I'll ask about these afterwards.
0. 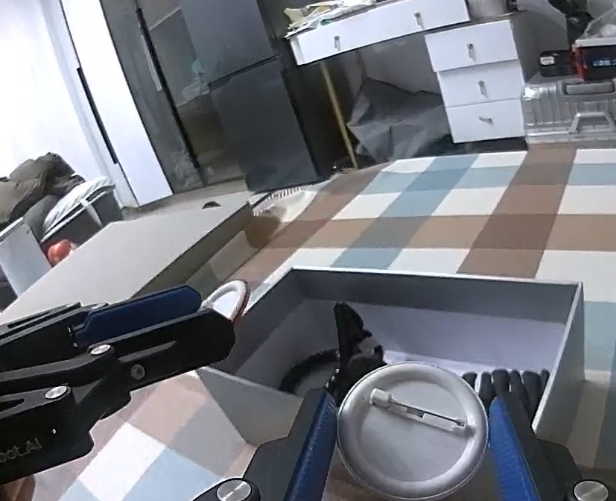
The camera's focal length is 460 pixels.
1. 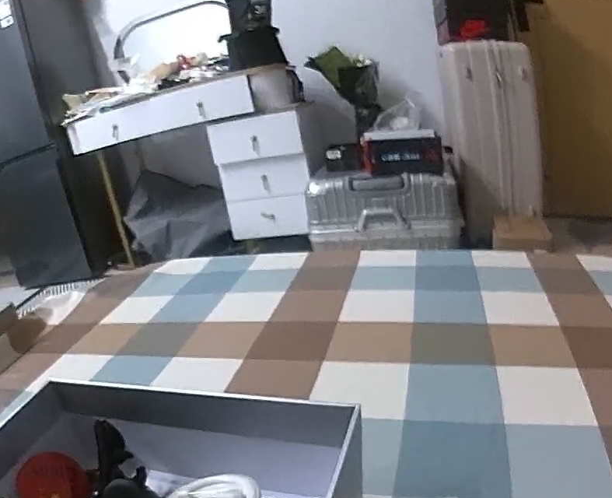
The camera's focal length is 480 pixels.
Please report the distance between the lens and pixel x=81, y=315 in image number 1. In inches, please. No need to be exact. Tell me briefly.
The depth is 20 inches.
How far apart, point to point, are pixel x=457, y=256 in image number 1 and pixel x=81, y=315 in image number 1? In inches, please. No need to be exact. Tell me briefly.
17 inches or so.
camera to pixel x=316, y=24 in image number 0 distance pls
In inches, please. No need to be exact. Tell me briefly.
Pixel x=316, y=24 in image number 0 sits about 71 inches away.
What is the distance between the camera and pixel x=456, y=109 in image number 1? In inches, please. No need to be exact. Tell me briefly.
Its depth is about 60 inches.
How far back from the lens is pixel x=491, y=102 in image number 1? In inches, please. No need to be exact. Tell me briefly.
It's roughly 57 inches from the lens.
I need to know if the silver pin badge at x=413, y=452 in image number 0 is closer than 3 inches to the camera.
No.
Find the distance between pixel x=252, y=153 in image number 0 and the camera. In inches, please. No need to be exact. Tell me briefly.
The camera is 93 inches from pixel x=252, y=153 in image number 0.
